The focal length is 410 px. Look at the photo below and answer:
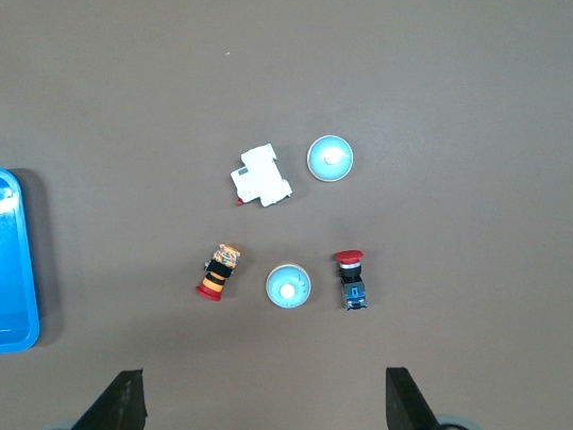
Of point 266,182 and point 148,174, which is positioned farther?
point 148,174

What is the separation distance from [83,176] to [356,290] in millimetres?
423

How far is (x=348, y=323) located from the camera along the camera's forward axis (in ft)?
1.972

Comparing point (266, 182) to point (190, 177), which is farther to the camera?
point (190, 177)

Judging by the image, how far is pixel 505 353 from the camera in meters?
0.597

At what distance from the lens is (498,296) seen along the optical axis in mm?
593

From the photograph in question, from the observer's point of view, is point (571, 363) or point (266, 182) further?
point (571, 363)

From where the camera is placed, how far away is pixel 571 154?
578mm

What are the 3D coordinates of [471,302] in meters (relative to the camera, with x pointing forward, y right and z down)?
(0.595, 0.272, 0.129)

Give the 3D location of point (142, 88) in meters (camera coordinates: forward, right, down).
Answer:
(0.589, -0.204, -0.179)

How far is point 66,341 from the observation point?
0.612m

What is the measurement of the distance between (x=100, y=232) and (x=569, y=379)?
0.728m

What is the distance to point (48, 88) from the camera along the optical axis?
0.592 meters

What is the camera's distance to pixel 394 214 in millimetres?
591

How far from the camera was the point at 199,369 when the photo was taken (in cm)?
61.0

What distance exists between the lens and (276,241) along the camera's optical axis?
597mm

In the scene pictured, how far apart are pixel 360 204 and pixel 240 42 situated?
0.935 ft

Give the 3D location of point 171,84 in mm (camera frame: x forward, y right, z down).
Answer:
(588, -162, -184)

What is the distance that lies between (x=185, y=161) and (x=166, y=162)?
0.091ft

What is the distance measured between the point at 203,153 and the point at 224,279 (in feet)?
0.594

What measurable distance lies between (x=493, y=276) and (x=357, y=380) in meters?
0.252
